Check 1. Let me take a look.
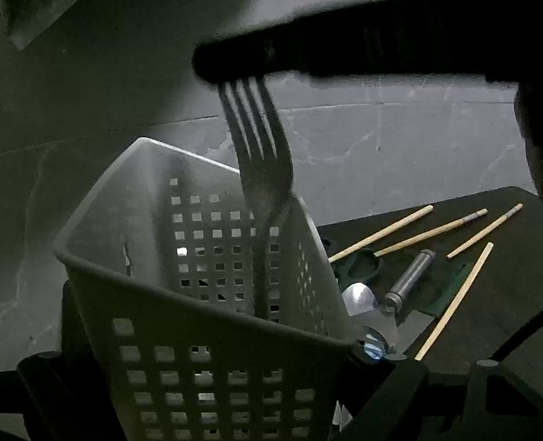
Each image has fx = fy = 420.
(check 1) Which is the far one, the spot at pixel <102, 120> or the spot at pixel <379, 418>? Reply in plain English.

Ranking the spot at pixel <102, 120> and the spot at pixel <379, 418> by depth, the farther comes out as the spot at pixel <102, 120>.

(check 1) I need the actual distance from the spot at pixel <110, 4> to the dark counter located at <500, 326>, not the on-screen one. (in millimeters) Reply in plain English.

Measured point to point, the spot at pixel <110, 4> and the dark counter located at <500, 326> are 448 mm apart.

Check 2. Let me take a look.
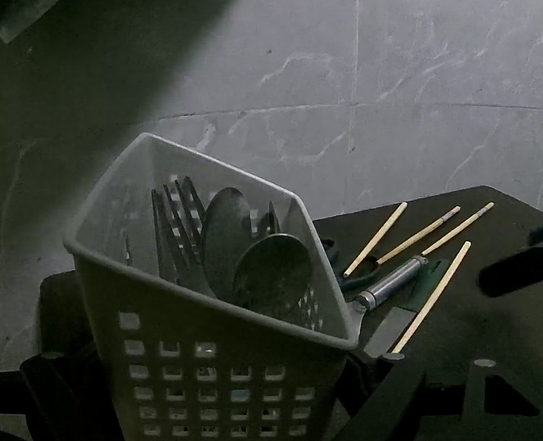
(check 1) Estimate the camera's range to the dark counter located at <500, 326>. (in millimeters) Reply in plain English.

The depth of the dark counter located at <500, 326> is 329 mm.

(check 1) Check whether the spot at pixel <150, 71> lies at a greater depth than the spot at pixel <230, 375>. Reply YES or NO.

YES

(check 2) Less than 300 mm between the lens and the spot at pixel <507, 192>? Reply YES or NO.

NO

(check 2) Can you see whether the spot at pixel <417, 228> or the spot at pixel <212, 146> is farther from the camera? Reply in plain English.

Of the spot at pixel <417, 228> and the spot at pixel <212, 146>, the one with the larger depth is the spot at pixel <417, 228>.

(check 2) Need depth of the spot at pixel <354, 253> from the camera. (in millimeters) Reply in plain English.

The spot at pixel <354, 253> lies at roughly 452 mm from the camera.

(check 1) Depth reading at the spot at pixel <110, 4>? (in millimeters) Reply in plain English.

The depth of the spot at pixel <110, 4> is 320 mm.

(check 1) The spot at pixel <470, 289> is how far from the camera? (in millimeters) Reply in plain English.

The picture puts the spot at pixel <470, 289> at a depth of 381 mm.

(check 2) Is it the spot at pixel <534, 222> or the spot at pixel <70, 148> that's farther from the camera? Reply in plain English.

Comparing the spot at pixel <70, 148> and the spot at pixel <534, 222>, the more distant object is the spot at pixel <534, 222>.

